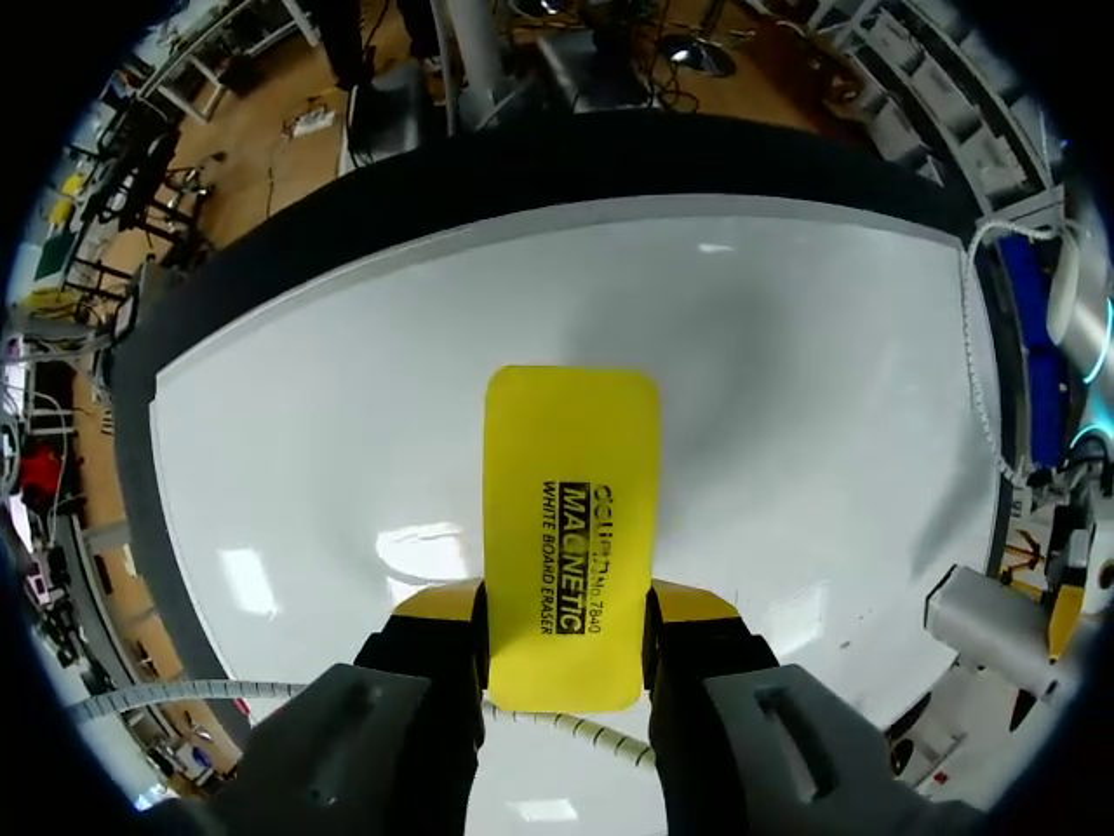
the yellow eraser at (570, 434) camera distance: 90 mm.
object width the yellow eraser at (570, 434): 43 mm.
